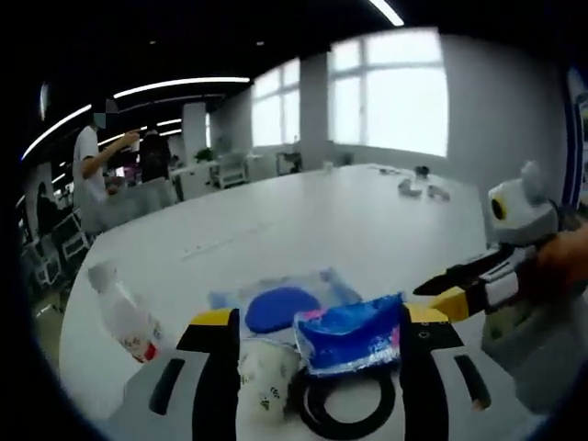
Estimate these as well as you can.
**Please verify whether the lens is less than 400 cm from the surface at [361, 102]. Answer yes or no.**
yes

**Please verify whether the lens is less than 40 cm from the surface at [341, 217]. Answer yes or no.**
no

**Please verify whether the lens is less than 50 cm from the surface at [469, 186]. Answer yes or no.**
no

**Please verify whether the lens is less than 17 cm from the surface at [237, 277]. Answer yes or no.**
no

**Please verify whether the lens is less than 400 cm from the surface at [332, 59]. Answer yes or no.**
yes

**Please verify whether the lens is less than 25 cm from the surface at [295, 232]. Answer yes or no.**
no

**Find the depth of the surface at [339, 181].**
about 108.0 cm

